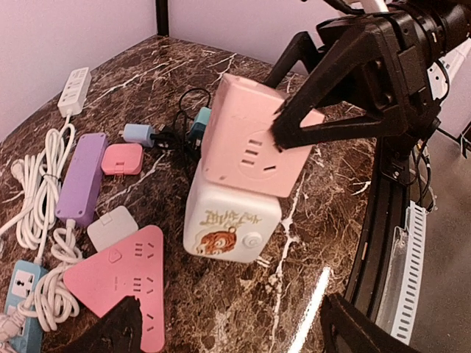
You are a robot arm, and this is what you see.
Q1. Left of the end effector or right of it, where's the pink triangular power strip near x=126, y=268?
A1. left

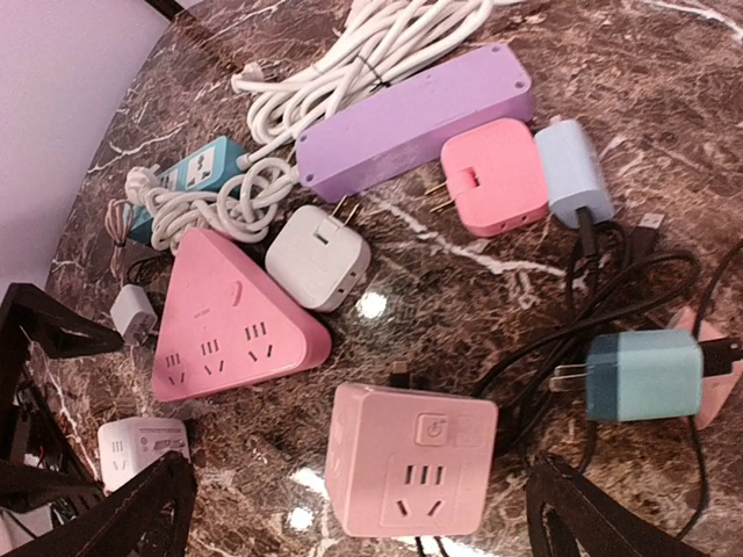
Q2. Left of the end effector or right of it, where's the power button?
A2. right

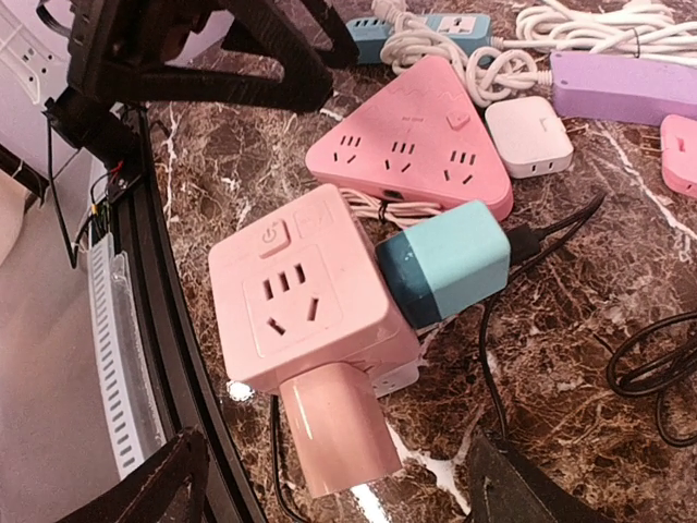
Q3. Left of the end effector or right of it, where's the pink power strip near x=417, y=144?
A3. right

